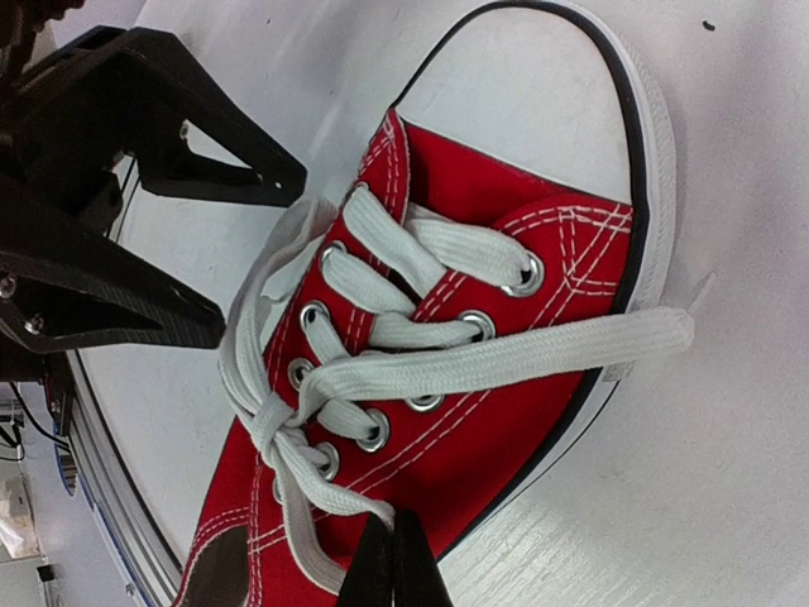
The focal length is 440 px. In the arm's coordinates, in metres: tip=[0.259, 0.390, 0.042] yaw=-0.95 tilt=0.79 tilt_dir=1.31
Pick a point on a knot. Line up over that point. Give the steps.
Knot: pixel (268, 424)
Where the gripper would land: (477, 477)
Offset right in the image ~ -0.025 m
Offset up in the image ~ 0.024 m
Image right, in the arm's axes = (cos(yaw), sin(yaw)) = (cos(-0.95), sin(-0.95)) = (0.582, -0.813)
Image up, in the arm's axes = (-sin(yaw), cos(yaw)) = (0.813, 0.582)
Move = offset right * image right + offset up * image up = -0.025 * (0.582, -0.813) + 0.024 * (0.813, 0.582) = (0.005, 0.034) m
Goal = tip + move = (0.259, 0.390) + (0.005, 0.034) = (0.264, 0.424) m
Length of the move = sqrt(0.005**2 + 0.034**2) = 0.034 m
Lined up to begin with (within 0.02 m)? 0.034 >= 0.02, so no
